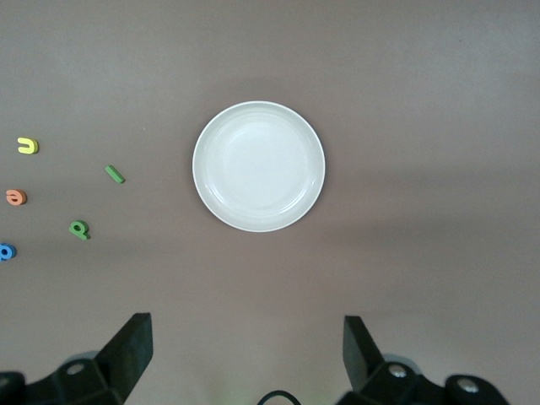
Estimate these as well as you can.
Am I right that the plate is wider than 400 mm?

No

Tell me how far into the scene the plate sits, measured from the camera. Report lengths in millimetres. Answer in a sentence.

As far as I can tell, the plate is 505 mm from the camera.

